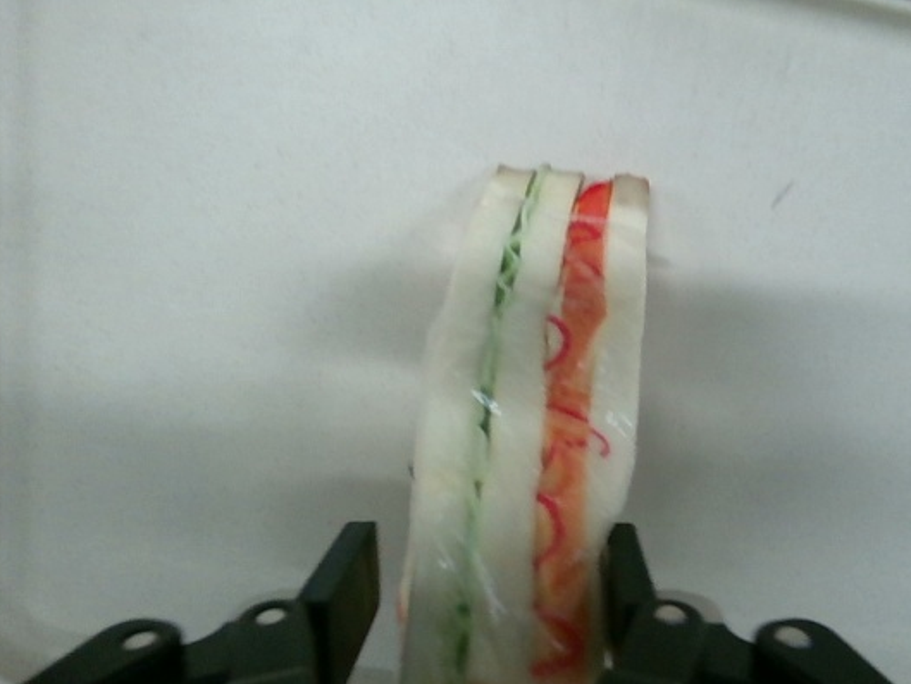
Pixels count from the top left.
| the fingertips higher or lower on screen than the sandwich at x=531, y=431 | lower |
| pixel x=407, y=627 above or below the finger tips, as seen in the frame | below |
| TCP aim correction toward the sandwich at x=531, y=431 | 0.009 m to the right, then 0.036 m up |
